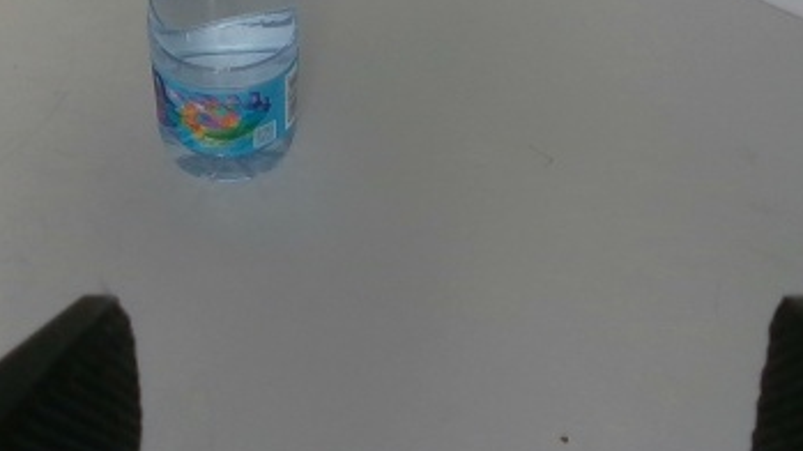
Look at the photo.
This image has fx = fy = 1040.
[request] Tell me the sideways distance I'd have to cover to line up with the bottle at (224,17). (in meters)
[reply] 0.080 meters to the left
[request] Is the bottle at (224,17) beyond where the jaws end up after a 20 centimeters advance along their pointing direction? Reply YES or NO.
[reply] YES
